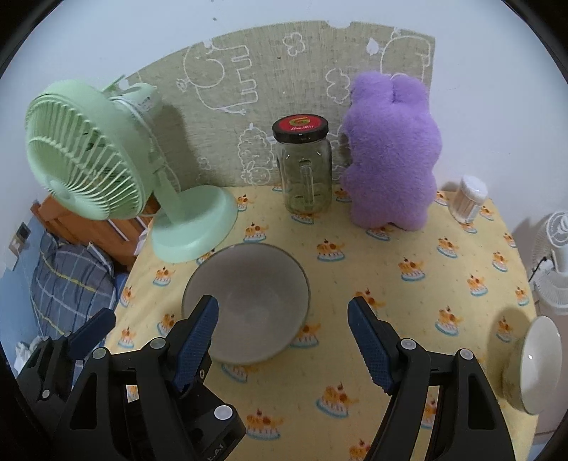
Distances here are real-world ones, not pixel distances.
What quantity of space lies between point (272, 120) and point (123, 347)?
428mm

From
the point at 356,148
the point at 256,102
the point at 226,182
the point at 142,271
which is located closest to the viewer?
the point at 356,148

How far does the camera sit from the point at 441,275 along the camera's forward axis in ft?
0.80

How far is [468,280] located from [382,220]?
6.49 inches

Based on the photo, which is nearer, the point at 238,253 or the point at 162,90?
the point at 238,253

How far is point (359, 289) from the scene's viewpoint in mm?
258

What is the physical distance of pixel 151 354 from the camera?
6.5 centimetres

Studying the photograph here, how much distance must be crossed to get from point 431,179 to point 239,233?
0.30m

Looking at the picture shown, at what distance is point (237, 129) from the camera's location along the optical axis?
32.9 cm

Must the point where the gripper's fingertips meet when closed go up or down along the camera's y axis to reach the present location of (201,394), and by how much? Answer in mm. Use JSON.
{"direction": "down", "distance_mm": 27}

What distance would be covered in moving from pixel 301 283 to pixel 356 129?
20.4 centimetres

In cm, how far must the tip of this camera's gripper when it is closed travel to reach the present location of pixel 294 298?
7.8

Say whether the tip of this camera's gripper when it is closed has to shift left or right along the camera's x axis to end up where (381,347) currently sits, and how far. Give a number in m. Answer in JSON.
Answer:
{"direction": "right", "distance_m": 0.035}

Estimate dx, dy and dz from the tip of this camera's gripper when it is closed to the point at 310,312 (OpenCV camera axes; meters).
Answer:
(0.032, 0.047, 0.122)

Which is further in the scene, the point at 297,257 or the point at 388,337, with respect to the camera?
the point at 297,257

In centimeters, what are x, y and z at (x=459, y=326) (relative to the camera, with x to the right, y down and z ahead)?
(22.7, 10.7, 19.7)

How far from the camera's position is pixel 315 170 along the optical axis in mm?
269

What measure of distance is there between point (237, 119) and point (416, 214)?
31.1 centimetres

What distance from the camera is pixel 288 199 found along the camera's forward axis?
32.9cm

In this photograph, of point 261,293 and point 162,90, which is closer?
point 261,293

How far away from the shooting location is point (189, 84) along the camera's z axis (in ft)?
0.85

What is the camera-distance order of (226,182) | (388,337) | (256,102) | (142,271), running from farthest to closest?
(226,182) → (142,271) → (256,102) → (388,337)

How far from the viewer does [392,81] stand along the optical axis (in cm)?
20.9

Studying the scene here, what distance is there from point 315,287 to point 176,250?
0.23 metres

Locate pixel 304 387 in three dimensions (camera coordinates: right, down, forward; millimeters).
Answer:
(23, 156, 199)

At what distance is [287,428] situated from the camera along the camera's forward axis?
0.560 ft

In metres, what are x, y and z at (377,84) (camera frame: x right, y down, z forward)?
(0.127, -0.210, 0.213)
